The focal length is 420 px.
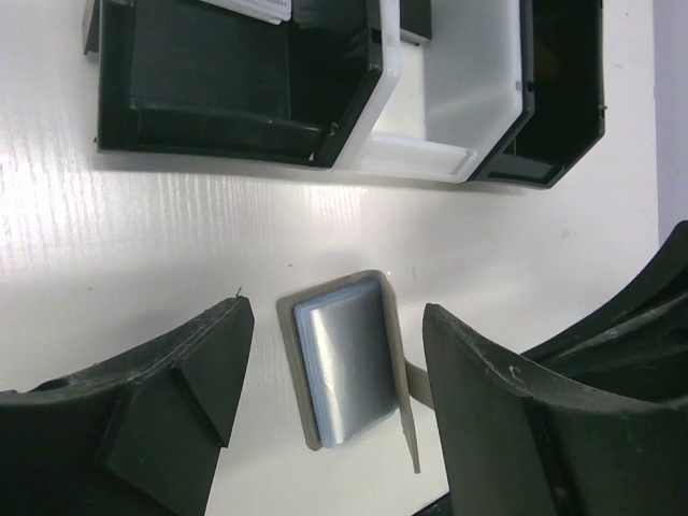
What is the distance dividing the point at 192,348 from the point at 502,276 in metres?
0.348

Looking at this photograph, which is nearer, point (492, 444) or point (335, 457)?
point (492, 444)

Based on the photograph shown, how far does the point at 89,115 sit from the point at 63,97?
12mm

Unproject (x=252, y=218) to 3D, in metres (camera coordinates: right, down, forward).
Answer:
(-0.057, -0.026, 0.250)

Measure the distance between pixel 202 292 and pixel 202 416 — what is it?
0.139 meters

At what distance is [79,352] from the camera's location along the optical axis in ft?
0.653

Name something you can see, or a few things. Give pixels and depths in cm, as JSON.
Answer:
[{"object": "tray", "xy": [429, 163], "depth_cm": 28.6}]

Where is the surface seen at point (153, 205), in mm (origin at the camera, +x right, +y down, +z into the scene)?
(-102, -29, 217)

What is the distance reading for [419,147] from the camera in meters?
0.268

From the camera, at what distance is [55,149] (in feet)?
0.631

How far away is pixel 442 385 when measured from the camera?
0.118 meters

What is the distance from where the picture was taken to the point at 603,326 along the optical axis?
174 millimetres

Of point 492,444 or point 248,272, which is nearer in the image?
point 492,444

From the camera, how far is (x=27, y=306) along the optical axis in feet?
0.614

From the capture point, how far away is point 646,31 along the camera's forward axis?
0.590m

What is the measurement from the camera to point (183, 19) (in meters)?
0.223

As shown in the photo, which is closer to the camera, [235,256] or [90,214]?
[90,214]

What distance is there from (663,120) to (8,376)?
81.6cm
